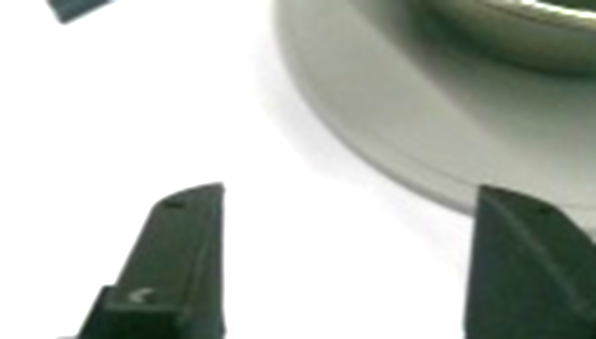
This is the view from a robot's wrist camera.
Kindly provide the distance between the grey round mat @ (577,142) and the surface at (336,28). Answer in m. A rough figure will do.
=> It comes to 0.07 meters.
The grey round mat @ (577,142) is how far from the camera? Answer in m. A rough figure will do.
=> Approximately 0.18 meters.
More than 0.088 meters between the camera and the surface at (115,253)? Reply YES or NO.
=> YES
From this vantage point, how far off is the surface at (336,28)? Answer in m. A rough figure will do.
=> Its depth is about 0.20 meters.
